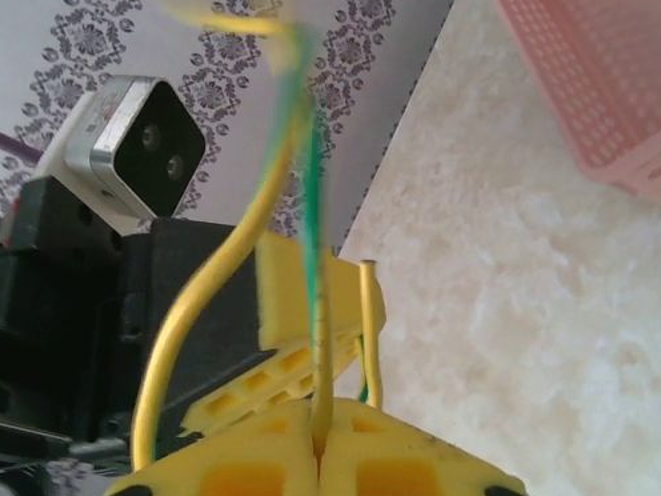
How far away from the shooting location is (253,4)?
0.574m

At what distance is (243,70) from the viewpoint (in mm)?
592

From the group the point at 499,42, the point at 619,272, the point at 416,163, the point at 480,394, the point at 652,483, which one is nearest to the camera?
the point at 652,483

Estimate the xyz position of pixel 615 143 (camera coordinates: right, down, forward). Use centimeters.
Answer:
(17.1, -6.3, 31.6)

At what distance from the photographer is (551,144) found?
40.7 centimetres

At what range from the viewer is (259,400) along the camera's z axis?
147 millimetres

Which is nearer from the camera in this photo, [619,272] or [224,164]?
[619,272]

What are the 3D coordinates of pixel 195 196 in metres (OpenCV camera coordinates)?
(-0.161, -0.061, 0.617)

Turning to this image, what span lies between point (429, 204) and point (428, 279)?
0.079 m

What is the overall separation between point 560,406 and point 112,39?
0.528 m

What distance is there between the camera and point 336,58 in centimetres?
62.8

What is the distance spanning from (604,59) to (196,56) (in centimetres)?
40.3

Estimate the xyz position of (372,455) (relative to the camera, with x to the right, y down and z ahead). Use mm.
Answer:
(6, 28, 72)

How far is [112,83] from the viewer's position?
188 mm

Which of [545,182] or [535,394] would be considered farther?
[545,182]

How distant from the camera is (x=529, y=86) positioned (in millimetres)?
446

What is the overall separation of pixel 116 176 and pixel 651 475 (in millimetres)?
299

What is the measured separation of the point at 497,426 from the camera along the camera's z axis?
14.60 inches

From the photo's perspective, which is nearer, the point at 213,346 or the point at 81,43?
the point at 213,346

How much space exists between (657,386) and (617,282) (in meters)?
0.066

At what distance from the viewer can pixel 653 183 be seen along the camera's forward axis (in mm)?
273

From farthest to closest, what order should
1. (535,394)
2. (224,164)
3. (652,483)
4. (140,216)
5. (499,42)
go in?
(224,164)
(499,42)
(535,394)
(652,483)
(140,216)

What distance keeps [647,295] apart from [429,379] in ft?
0.607
